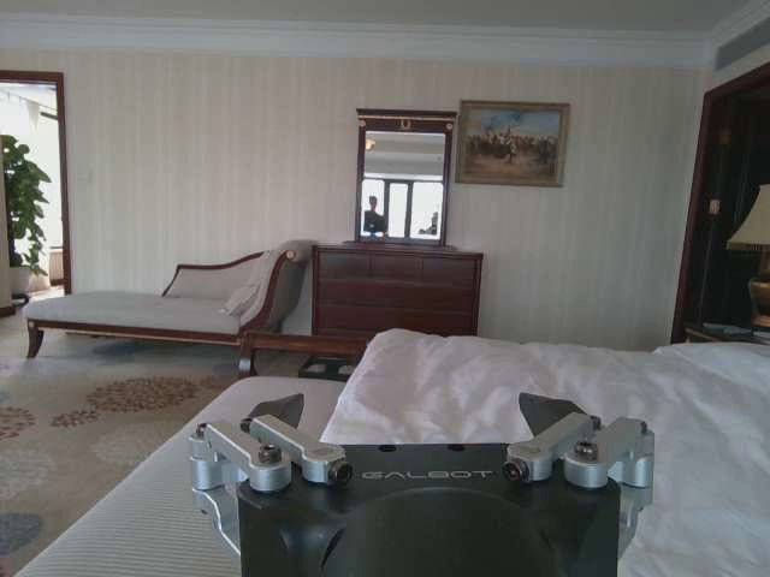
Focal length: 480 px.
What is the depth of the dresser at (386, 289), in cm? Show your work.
Real size ≈ 111.9 cm
Opposite edges: (314, 289), (479, 289)
Size in pixels = 479 − 314 = 165 px
Depth = focal length × real size ÷ size in pixels = 480 × 111.9 ÷ 165 = 325.5 cm
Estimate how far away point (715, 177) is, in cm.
336.0
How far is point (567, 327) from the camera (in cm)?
369.2
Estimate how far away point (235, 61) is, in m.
3.525
